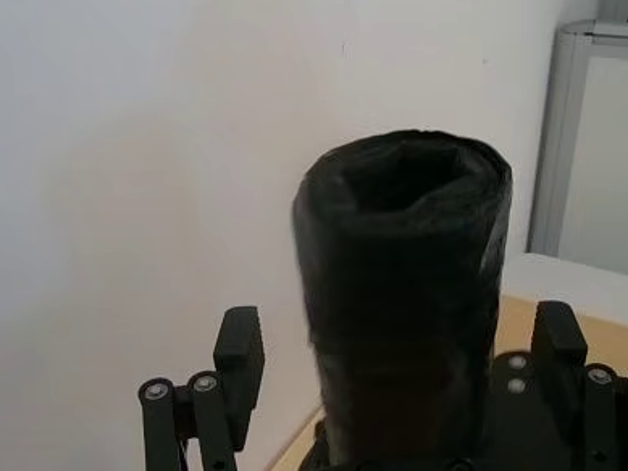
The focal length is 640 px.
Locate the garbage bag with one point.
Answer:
(404, 283)

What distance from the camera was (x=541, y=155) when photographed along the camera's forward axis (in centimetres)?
77.2

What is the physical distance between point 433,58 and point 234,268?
225 mm

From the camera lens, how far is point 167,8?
22.7 cm

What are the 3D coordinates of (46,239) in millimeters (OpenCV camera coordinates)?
(-82, 2, 206)

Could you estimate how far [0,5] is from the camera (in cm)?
17.9

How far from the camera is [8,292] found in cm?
19.7

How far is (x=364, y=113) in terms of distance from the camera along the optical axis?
14.36 inches

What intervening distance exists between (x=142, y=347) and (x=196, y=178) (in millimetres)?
69

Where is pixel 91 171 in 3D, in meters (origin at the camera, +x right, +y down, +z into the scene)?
(-0.072, -0.020, 0.215)

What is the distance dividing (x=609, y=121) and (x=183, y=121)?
0.625 m

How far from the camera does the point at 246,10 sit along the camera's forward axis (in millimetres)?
262

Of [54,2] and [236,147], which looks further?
[236,147]

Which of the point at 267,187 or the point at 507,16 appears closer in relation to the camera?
the point at 267,187

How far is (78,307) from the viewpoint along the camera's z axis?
0.221m

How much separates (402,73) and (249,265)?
0.171 m

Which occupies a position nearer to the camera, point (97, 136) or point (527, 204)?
point (97, 136)

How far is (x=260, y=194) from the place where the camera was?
0.298 meters
